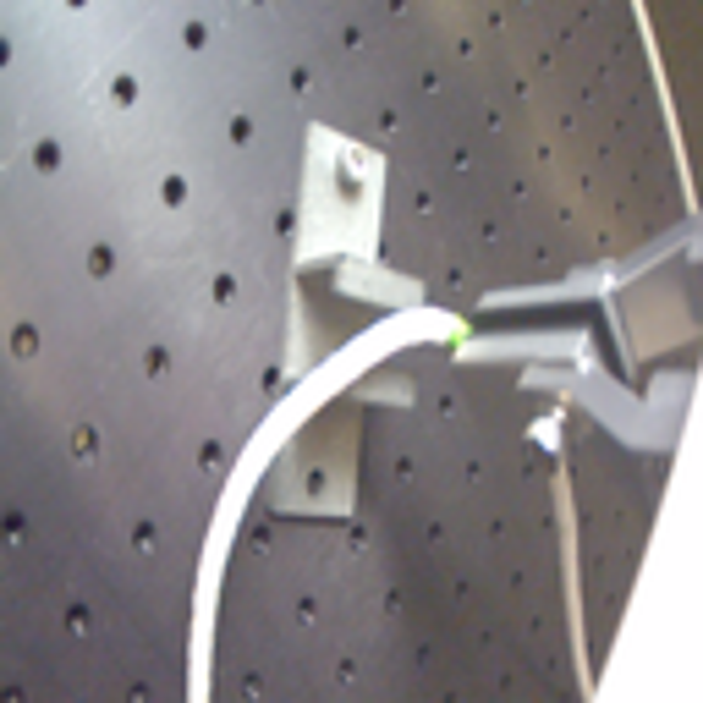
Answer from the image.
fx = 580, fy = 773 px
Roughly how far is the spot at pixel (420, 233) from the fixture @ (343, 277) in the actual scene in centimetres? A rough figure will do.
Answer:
6 centimetres
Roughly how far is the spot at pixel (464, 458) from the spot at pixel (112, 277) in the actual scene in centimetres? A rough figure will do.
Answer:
14 centimetres
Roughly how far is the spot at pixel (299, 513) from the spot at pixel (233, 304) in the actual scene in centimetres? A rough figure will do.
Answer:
5 centimetres
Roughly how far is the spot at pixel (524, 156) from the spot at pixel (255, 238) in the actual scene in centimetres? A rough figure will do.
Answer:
13 centimetres
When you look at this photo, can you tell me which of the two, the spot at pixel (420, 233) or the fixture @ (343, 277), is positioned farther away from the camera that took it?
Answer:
the spot at pixel (420, 233)
